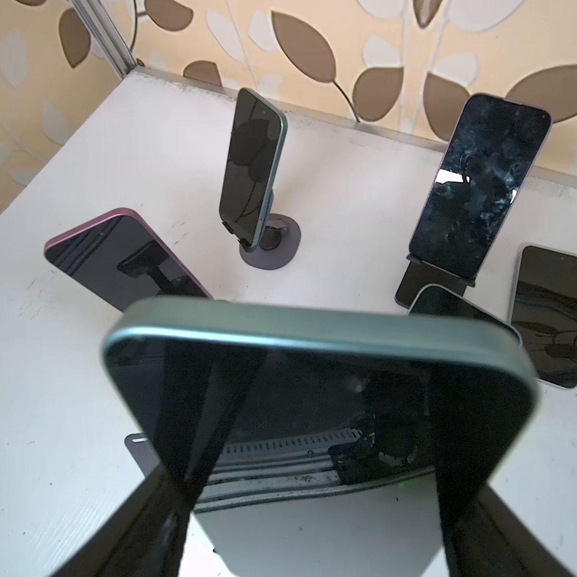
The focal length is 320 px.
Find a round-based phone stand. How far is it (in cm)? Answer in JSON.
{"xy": [270, 255], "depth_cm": 43.6}
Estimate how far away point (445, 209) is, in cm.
31.1
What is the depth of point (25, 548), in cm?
33.2
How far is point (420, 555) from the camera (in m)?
0.09
